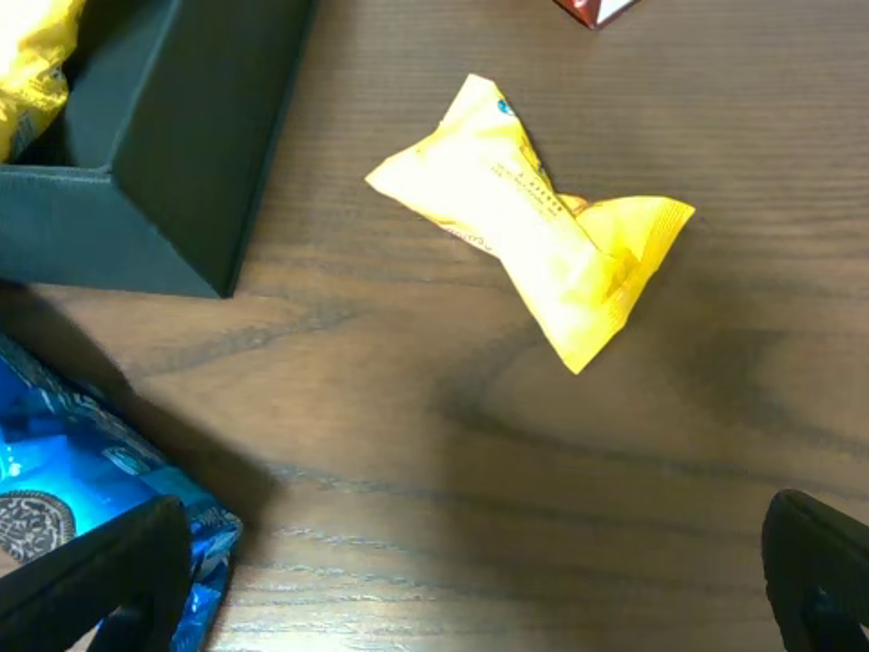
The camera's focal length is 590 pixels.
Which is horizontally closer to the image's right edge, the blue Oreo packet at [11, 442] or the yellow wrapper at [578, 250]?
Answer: the yellow wrapper
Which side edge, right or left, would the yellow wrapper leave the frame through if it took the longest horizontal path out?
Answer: left
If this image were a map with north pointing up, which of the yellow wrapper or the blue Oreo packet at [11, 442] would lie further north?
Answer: the yellow wrapper
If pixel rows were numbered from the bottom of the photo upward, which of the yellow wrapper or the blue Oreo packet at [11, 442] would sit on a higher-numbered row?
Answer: the yellow wrapper
